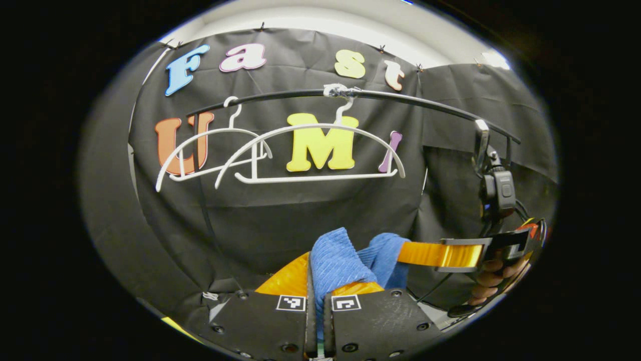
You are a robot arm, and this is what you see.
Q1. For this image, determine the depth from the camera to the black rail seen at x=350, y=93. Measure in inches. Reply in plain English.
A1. That's 8.7in.

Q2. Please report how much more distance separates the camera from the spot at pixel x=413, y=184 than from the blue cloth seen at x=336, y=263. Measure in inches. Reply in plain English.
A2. Approximately 31.7in.

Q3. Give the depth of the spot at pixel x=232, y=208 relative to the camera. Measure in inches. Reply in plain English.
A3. I'd say 24.8in.

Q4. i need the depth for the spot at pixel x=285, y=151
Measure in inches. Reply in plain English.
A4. The camera is 26.0in from the spot at pixel x=285, y=151.

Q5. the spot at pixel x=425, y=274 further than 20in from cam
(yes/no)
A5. yes

